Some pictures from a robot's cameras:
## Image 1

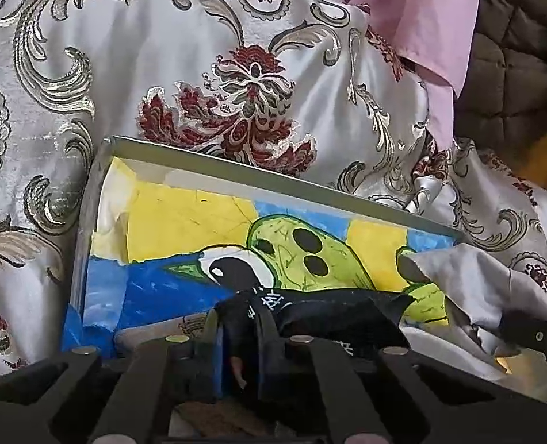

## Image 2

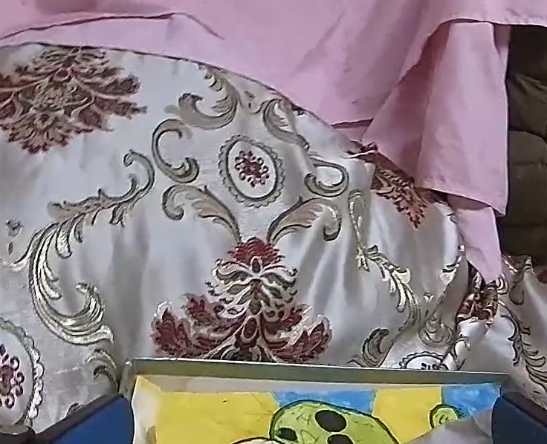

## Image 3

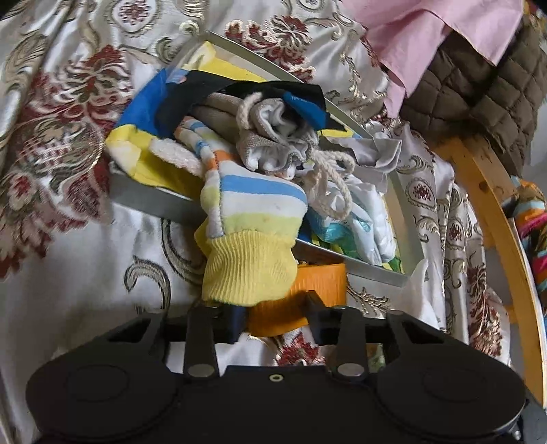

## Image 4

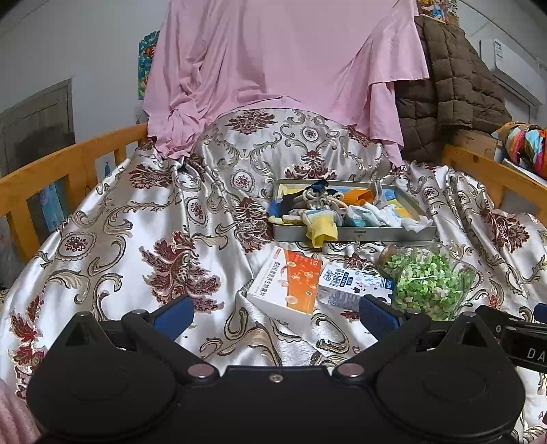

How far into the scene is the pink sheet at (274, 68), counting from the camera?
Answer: ~0.955 m.
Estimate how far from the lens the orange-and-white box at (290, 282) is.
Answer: ~0.313 m.
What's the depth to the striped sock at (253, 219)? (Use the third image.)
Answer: ~0.119 m.
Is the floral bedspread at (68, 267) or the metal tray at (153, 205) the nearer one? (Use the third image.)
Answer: The floral bedspread.
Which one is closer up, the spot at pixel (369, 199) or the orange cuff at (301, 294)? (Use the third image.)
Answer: The orange cuff at (301, 294).
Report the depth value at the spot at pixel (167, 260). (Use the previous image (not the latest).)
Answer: ~0.149 m.
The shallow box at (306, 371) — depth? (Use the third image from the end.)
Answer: ~0.431 m.
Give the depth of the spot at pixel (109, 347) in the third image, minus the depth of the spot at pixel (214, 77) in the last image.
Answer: -0.893 m.
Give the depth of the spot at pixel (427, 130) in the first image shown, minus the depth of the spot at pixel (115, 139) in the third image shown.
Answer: 0.440 m.
